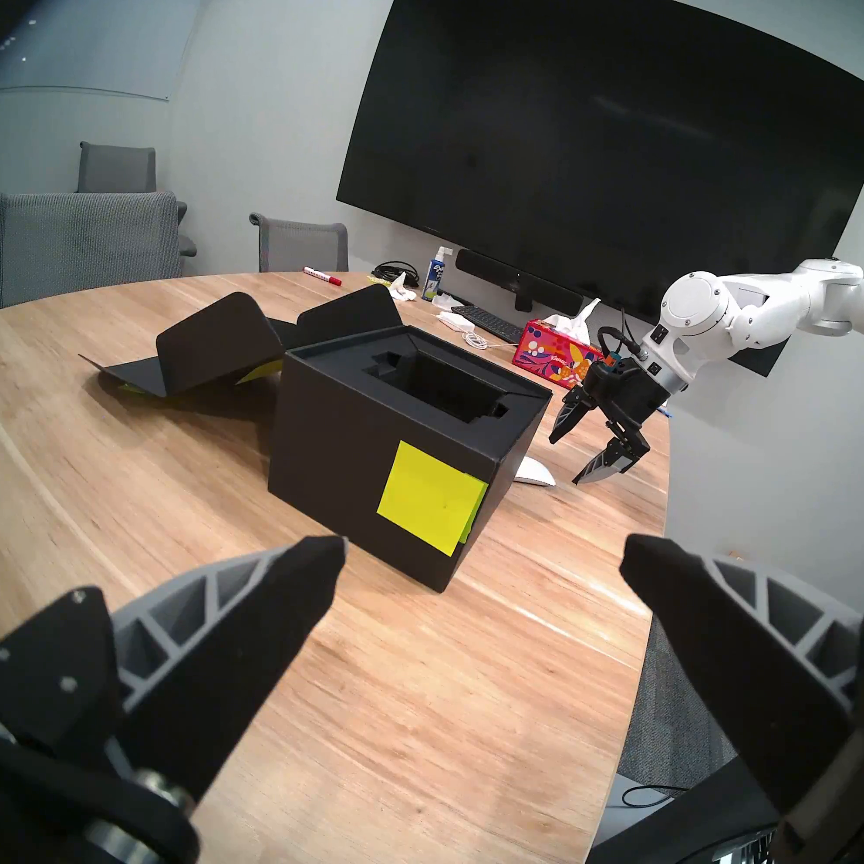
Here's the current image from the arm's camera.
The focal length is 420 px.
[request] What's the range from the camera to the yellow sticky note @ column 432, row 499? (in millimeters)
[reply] 348
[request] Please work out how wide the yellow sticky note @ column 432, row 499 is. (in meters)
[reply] 0.080
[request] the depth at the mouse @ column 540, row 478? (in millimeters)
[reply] 612
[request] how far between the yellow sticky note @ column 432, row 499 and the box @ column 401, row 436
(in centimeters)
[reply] 5.8
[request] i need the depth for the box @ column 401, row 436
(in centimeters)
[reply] 33.9
